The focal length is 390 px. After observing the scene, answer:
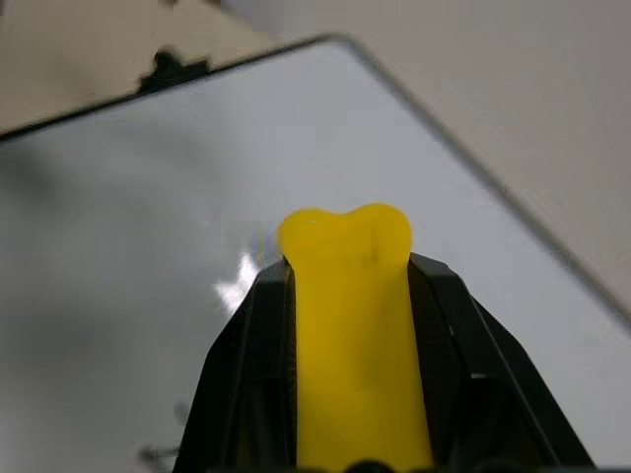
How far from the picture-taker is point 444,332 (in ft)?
0.223

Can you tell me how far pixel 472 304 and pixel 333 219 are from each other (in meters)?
0.040

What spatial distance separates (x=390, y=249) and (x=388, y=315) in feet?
0.054

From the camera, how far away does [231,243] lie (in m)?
0.132

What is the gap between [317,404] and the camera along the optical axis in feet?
0.255

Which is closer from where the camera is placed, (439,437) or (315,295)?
(439,437)

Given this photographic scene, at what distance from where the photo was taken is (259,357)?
0.063m

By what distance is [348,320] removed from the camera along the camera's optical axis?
0.087 m

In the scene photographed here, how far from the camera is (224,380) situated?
0.062m

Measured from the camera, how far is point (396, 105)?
0.174 m

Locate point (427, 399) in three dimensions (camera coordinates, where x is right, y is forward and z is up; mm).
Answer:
(23, 75, -32)

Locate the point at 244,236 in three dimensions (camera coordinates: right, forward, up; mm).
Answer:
(-23, 134, 0)

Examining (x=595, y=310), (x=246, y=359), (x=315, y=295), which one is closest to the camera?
(x=246, y=359)

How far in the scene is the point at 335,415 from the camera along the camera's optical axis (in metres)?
0.076

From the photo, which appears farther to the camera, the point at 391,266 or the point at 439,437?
the point at 391,266

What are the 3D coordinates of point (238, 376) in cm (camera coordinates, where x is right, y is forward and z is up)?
(-1.1, 6.1, -2.2)

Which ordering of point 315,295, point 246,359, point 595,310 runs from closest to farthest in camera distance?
1. point 246,359
2. point 315,295
3. point 595,310

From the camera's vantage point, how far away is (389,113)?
17.0 centimetres

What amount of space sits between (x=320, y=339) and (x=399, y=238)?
3.1cm

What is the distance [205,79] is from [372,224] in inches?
4.23

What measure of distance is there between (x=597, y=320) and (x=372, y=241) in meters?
0.098
